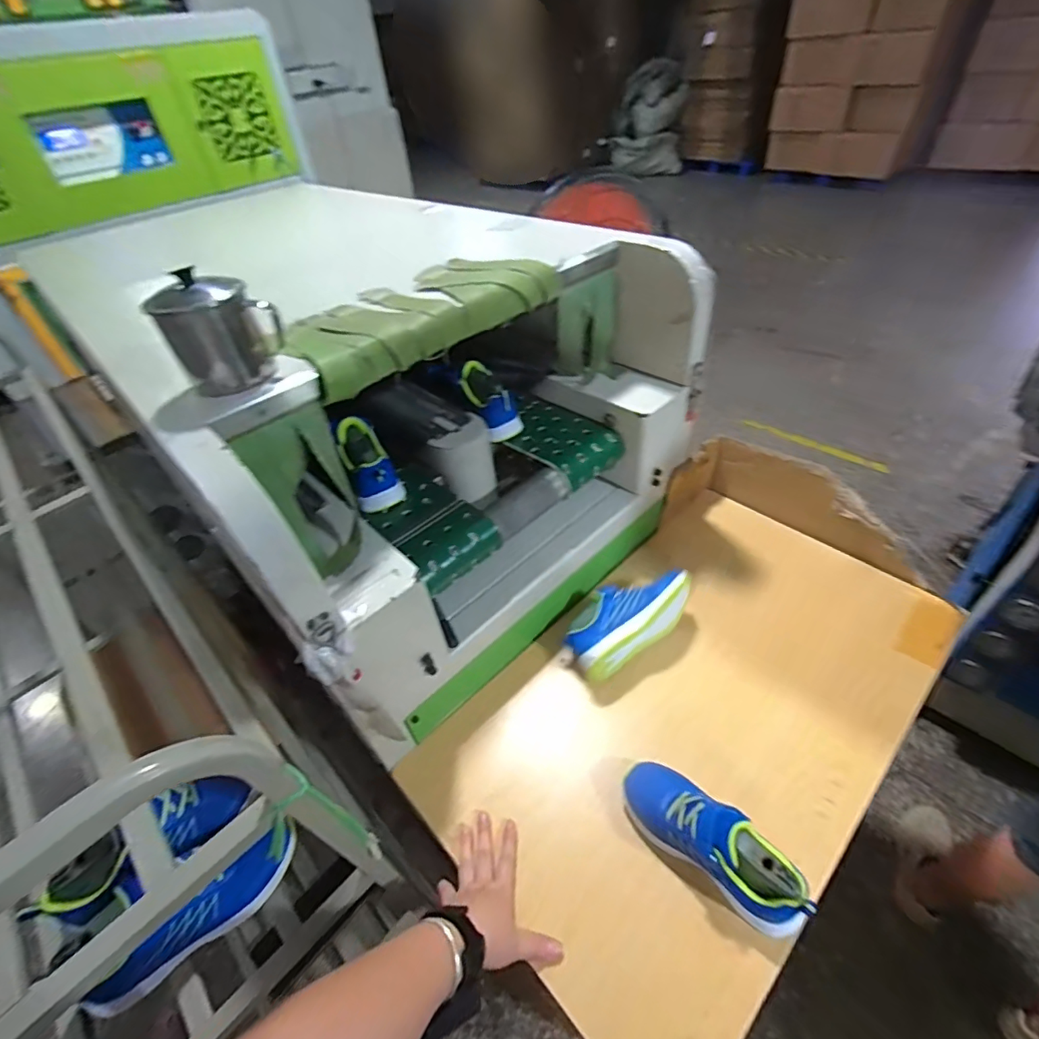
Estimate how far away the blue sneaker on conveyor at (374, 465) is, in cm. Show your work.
Endpoints: (351, 416), (387, 511)
True span ≈ 14.9 cm
Span in the image = sqrt((387 - 351)^2 + (511 - 416)^2) = 102 px
Focal length ≈ 510 px
Distance from the camera = focal length * true span / span in the image = 510 * 14.9 / 102 = 74.5 cm
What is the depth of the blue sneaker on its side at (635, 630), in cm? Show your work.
Endpoints: (572, 658), (688, 572)
True span ≈ 23.1 cm
Span in the image = sqrt((688 - 572)^2 + (658 - 572)^2) = 144 px
Distance from the camera = focal length * true span / span in the image = 510 * 23.1 / 144 = 81.8 cm
